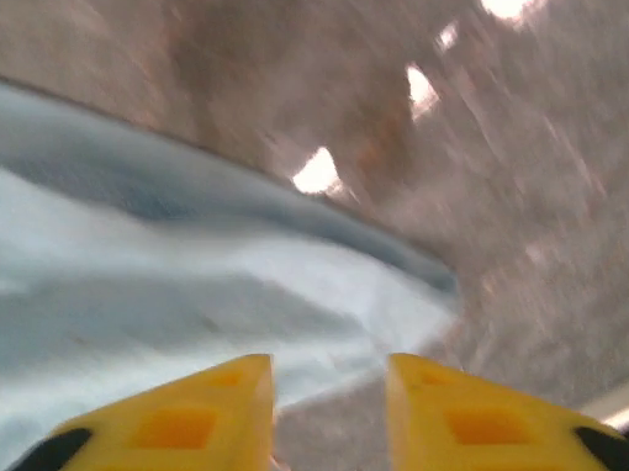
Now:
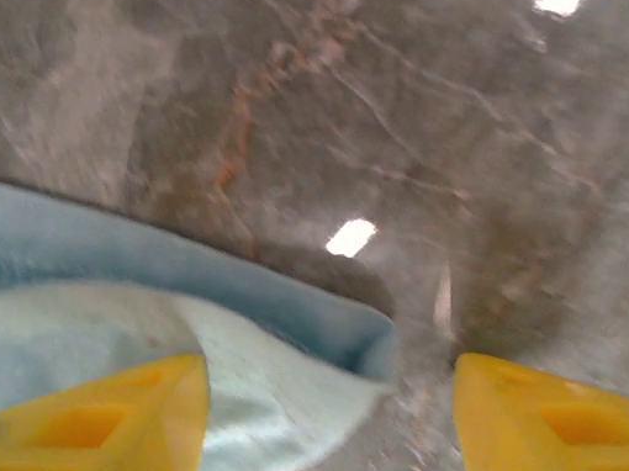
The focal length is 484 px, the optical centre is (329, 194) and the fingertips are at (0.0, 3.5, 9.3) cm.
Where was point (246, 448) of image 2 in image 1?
[324, 367]
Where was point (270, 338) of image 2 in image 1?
[384, 272]
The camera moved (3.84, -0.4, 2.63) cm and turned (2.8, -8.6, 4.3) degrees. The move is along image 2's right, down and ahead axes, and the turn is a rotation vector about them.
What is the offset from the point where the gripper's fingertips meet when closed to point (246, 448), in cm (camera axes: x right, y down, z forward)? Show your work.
Match in image 1: (324, 367)
Lens distortion: small
Corrected for the turn = (324, 367) rotated by (-2.8, 8.6, -4.3) degrees = (412, 394)
Shift in x = 412 − 246 = 166 px
Pixels from centre = 412 − 329 = 83 px
Depth = (focal length × move right − pixels from centre × move ahead) / shift = (484 × 3.84 − 83 × 2.63) / 166 = (1858.56 − 218.29) / 166 = 1640.27 / 166 = 9.9 cm
Right of the camera = (x − centre x) × depth / focal length = (246 − 329) × 9.9 / 484 = -1.7 cm
Down from the camera = (y − centre y) × depth / focal length = (448 − 194) × 9.9 / 484 = 5.2 cm
From the fingertips = (right, down, depth) − fingertips = (-1.7, 5.2, 9.9) − (0.0, 3.5, 9.3) = (-1.7, 1.7, 0.6) cm
Between the fingers? maybe
